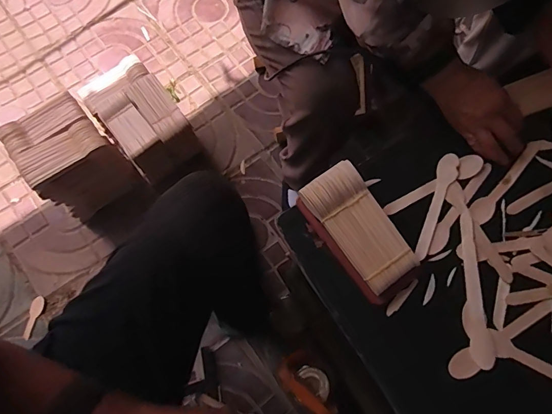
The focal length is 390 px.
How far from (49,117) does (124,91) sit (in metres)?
0.17

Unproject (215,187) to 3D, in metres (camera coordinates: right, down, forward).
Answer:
(-0.082, -0.026, 0.535)

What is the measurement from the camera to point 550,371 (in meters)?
0.46

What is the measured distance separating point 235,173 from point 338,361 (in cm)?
53.3

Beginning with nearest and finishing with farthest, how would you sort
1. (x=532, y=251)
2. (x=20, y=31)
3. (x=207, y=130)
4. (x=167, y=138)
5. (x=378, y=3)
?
(x=378, y=3)
(x=532, y=251)
(x=167, y=138)
(x=207, y=130)
(x=20, y=31)

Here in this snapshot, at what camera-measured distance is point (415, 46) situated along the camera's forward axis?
0.49 meters

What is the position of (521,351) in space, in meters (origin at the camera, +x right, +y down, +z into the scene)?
(0.297, 0.174, 0.468)

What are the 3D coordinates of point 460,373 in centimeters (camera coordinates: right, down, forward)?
(21.8, 19.7, 46.0)

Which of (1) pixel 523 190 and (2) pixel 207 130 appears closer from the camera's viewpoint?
(1) pixel 523 190

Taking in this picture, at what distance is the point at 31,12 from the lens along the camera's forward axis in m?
1.25

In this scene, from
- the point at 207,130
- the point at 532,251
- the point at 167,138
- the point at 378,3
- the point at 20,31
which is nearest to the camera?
the point at 378,3

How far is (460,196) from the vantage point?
0.52 metres

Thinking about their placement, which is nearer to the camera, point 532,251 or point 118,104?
point 532,251

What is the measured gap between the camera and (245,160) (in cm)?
101.6

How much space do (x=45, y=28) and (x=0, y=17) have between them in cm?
15.7

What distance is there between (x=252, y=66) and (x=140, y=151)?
0.44m

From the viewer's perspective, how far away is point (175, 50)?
3.713 feet

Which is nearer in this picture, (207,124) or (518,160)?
(518,160)

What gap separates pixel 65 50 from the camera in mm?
1172

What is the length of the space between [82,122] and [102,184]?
0.15 metres

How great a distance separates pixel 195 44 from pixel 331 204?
854 mm

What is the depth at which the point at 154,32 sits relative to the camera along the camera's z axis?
1.16 metres

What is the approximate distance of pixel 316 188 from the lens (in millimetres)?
490
